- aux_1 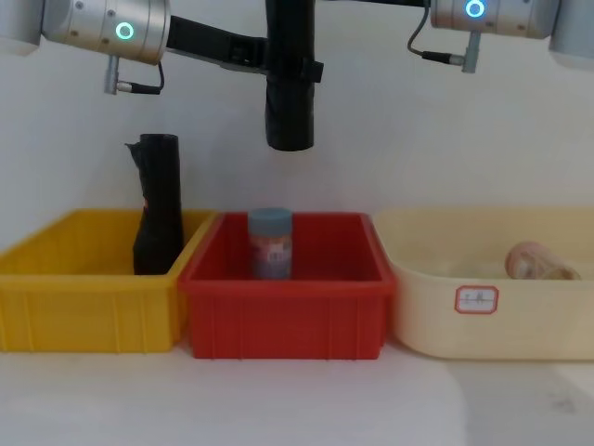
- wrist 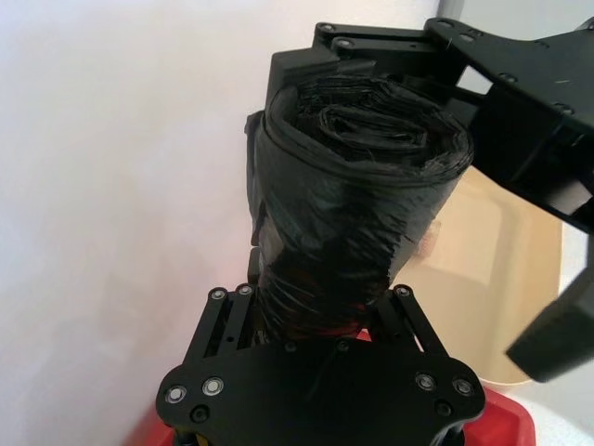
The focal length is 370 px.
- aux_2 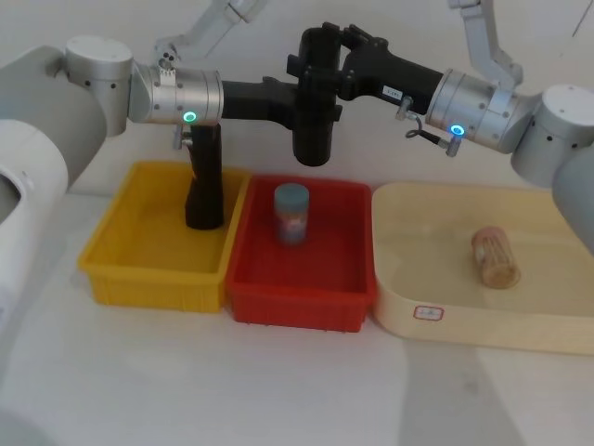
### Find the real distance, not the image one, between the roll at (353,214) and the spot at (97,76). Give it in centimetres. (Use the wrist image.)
15.9

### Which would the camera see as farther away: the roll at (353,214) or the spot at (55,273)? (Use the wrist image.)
spot at (55,273)

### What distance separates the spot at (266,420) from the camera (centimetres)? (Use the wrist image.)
8.9

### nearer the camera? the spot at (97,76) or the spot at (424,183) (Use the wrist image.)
spot at (424,183)

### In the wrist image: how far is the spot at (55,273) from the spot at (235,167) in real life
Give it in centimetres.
14.0

